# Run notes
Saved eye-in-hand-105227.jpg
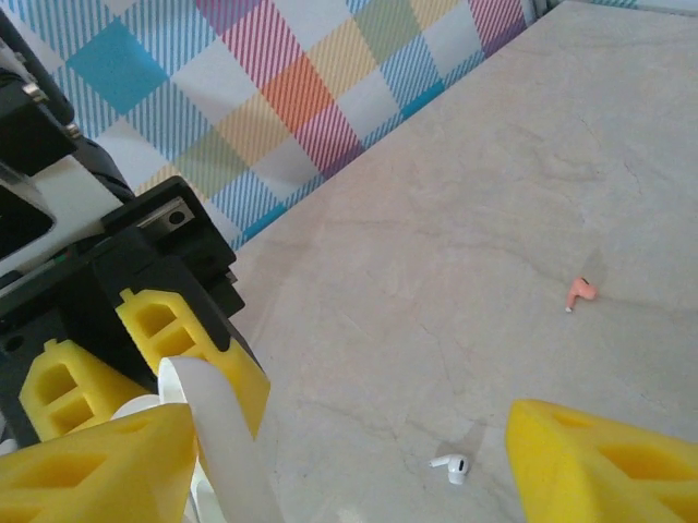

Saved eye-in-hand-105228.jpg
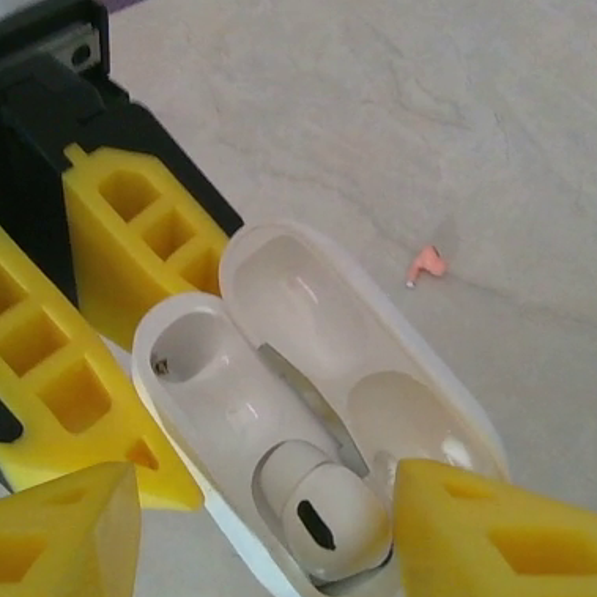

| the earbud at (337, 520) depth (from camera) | 88 mm |
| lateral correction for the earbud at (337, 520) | right |
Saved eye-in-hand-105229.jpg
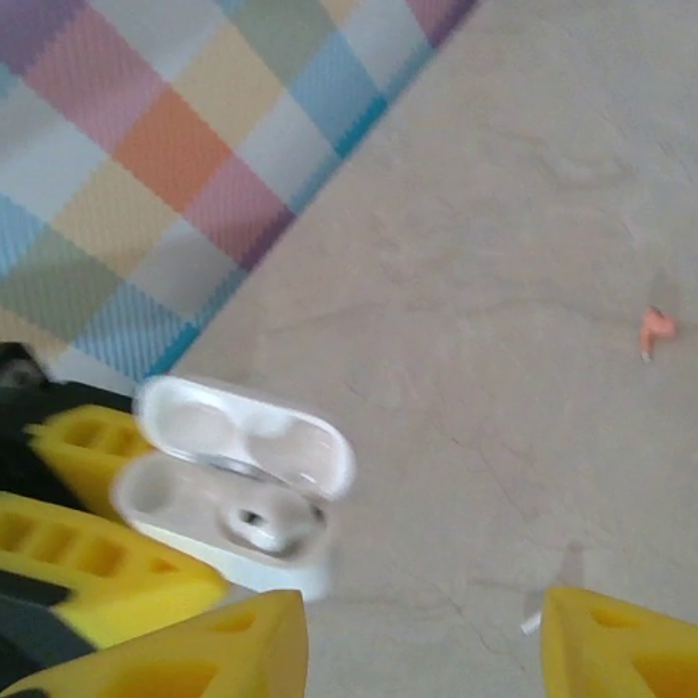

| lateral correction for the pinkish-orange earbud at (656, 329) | right |
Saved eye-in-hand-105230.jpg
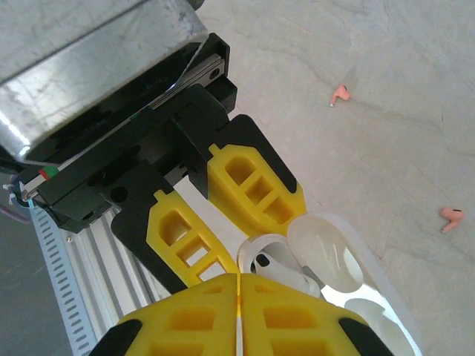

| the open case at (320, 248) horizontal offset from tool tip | right by 29 mm |
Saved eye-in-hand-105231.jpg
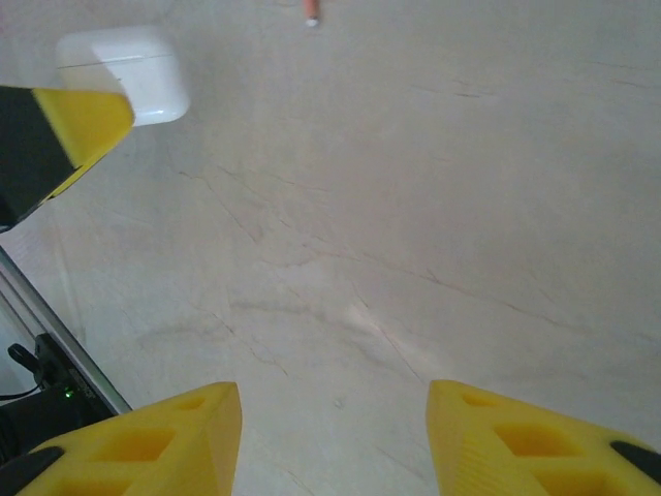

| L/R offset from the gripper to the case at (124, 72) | left by 96 mm |
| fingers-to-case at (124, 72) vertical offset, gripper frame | up by 63 mm |
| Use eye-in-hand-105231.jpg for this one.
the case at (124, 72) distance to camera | 188 mm |
